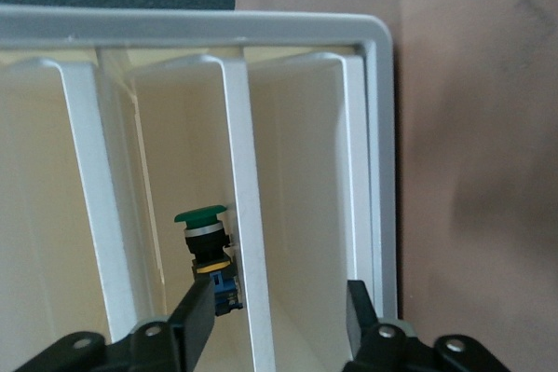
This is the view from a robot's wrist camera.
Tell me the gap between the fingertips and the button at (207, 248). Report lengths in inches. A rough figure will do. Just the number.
4
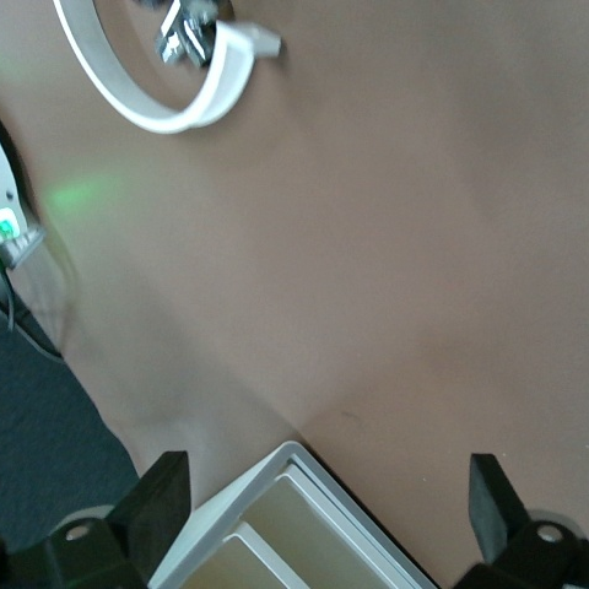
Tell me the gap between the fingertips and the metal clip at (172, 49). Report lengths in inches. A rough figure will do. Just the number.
10
